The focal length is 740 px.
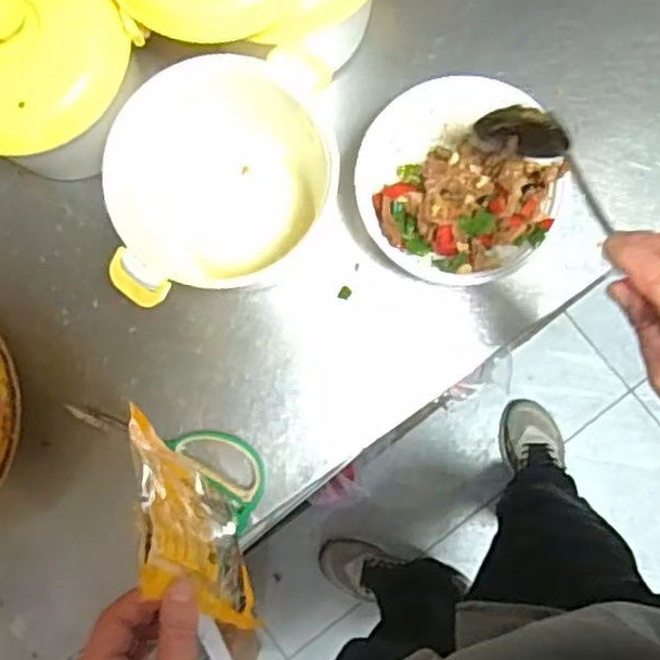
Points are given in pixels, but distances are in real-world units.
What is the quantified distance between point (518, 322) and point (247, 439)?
263mm

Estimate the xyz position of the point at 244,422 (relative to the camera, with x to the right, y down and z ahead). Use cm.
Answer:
(-7.6, 8.3, 63.7)

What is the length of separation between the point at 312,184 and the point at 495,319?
0.202 meters

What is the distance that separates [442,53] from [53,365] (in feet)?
1.468

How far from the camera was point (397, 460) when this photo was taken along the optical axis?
1352 mm

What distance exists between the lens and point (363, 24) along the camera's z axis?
0.668m

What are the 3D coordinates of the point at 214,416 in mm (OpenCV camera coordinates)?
(-104, 79, 641)

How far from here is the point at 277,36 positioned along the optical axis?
55.8 cm

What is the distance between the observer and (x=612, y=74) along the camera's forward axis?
0.666m

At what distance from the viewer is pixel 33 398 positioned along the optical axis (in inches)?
25.79

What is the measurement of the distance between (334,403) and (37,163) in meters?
0.328

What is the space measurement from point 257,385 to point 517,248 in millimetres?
246

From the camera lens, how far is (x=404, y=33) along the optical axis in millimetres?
675

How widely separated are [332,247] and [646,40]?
33.0cm

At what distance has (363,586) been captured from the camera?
1.292 meters

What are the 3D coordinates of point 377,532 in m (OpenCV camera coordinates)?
(0.084, 0.372, 1.321)

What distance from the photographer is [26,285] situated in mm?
666

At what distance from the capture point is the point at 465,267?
0.600 meters
